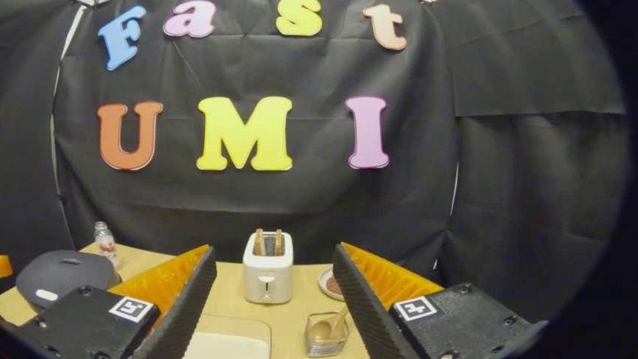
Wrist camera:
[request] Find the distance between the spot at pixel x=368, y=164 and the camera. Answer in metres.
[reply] 0.939 meters
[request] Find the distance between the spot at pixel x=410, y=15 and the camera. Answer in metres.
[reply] 0.957 meters
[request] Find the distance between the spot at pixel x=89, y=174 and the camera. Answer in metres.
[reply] 0.652 meters
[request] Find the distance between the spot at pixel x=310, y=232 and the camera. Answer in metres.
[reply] 0.925 meters
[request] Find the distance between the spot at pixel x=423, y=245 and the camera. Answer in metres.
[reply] 1.024 meters
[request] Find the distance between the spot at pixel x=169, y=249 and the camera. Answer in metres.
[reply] 0.804 meters
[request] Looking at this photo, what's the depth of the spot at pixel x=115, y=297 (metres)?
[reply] 0.056 meters
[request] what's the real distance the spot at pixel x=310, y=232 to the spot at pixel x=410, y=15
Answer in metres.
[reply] 1.358 meters
